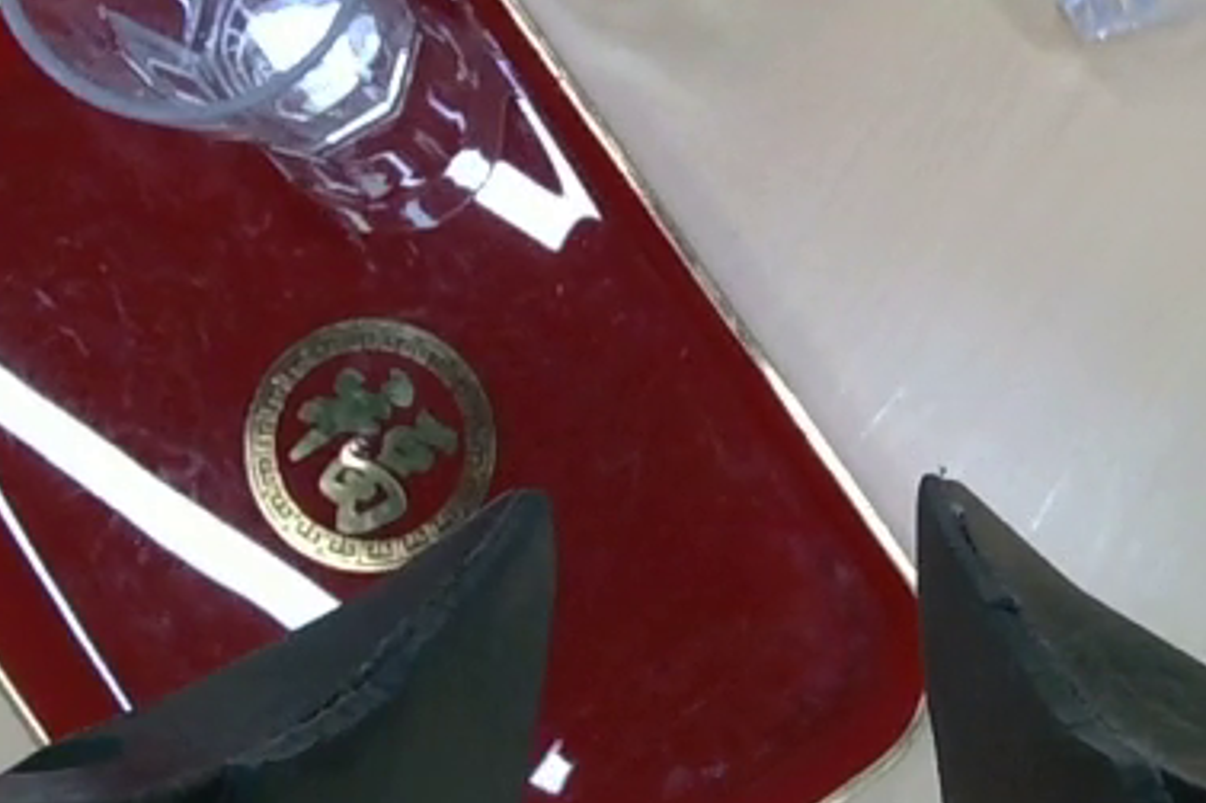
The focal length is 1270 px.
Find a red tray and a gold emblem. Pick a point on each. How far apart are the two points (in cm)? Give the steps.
Red tray: at (71, 327), depth ≈ 27.5 cm
Gold emblem: at (369, 423), depth ≈ 27.8 cm
Difference in the image plane ≈ 6.8 cm
Depth difference = 27.8 - 27.5 = 0.3 cm
Straight-line distance = √(difference in the image plane² + depth difference²) = √(6.8² + 0.3²) = 6.8 cm
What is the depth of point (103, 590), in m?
0.274
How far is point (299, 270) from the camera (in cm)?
27.8
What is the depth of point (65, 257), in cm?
27.6
